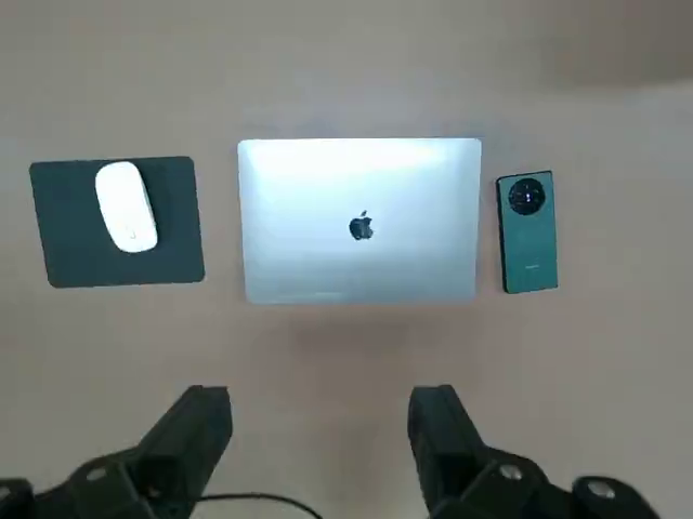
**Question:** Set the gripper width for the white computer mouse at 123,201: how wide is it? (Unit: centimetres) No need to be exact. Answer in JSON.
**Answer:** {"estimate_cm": 6}

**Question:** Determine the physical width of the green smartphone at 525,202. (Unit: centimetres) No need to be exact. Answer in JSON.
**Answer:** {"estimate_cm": 7}

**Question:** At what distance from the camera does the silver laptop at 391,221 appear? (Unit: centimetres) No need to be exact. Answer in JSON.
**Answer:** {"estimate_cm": 54}

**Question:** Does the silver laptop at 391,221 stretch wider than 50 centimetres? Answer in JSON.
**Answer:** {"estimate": false}

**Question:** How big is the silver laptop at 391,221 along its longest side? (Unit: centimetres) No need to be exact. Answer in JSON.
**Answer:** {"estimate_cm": 30}

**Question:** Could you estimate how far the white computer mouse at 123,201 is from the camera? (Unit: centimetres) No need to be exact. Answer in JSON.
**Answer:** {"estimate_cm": 51}

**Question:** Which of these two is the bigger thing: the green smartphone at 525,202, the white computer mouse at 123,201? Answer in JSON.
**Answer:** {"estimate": "green smartphone"}

